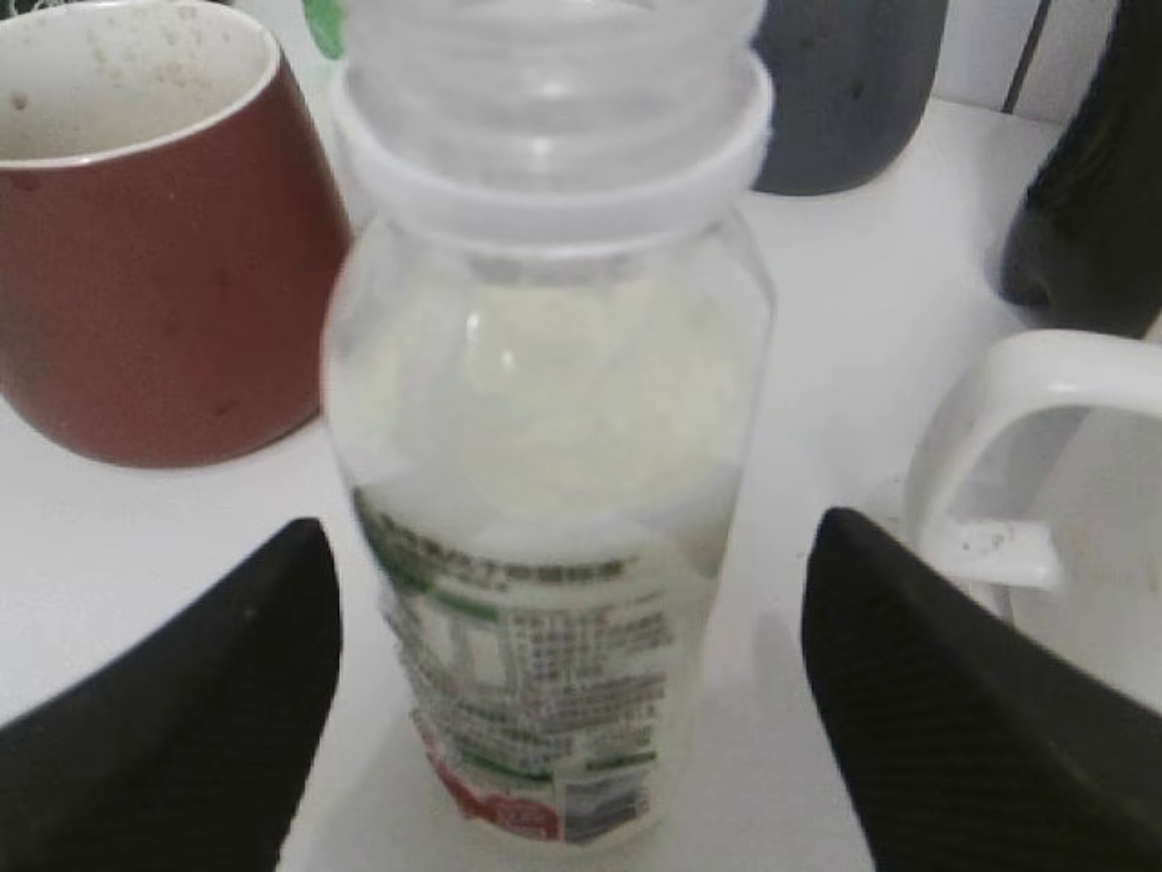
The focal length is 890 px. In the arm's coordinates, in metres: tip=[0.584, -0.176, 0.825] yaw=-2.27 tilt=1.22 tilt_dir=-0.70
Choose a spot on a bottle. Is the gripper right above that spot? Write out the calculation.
Bottle: pixel (1083, 253)
Spot straight below the gripper: (575, 780)
Gap right in the image ~ 0.131 m
Gap up in the image ~ 0.116 m
Image right, in the arm's axes = (cos(yaw), sin(yaw)) = (cos(-2.27), sin(-2.27)) = (-0.644, -0.765)
Image up, in the arm's axes = (-sin(yaw), cos(yaw)) = (0.765, -0.644)
Move = gap right * image right + gap up * image up = 0.131 * (-0.644, -0.765) + 0.116 * (0.765, -0.644) = (0.004, -0.175) m
Goal = tip + move = (0.584, -0.176) + (0.004, -0.175) = (0.588, -0.351) m
Distance to move = sqrt(0.004**2 + (-0.175)**2) = 0.175 m
Lined up (within 0.02 m)? 0.175 >= 0.02, so no
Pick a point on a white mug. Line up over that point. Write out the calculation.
White mug: pixel (1079, 562)
Spot straight below the gripper: (575, 780)
Gap right in the image ~ 0.091 m
Gap up in the image ~ 0.024 m
Image right, in the arm's axes = (cos(yaw), sin(yaw)) = (cos(-2.27), sin(-2.27)) = (-0.644, -0.765)
Image up, in the arm's axes = (-sin(yaw), cos(yaw)) = (0.765, -0.644)
Move = gap right * image right + gap up * image up = 0.091 * (-0.644, -0.765) + 0.024 * (0.765, -0.644) = (-0.040, -0.085) m
Goal = tip + move = (0.584, -0.176) + (-0.040, -0.085) = (0.544, -0.261) m
Distance to move = sqrt((-0.040)**2 + (-0.085)**2) = 0.094 m
Lined up already (within 0.02 m)? 0.094 >= 0.02, so no
